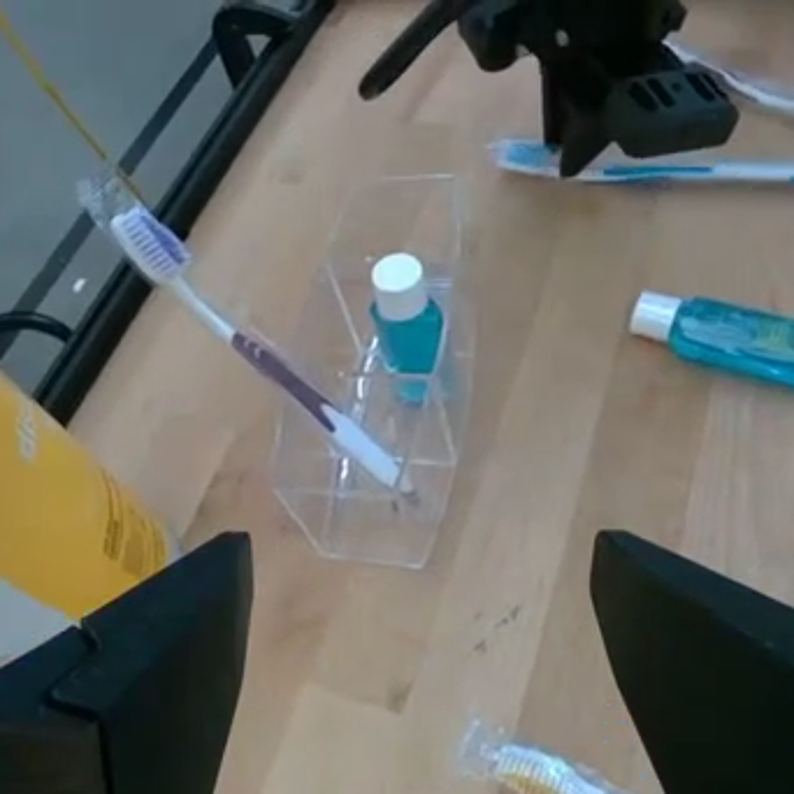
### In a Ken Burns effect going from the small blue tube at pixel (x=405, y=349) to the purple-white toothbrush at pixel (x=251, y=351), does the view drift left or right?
Left

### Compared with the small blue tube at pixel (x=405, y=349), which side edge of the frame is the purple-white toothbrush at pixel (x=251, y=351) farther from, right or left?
Right

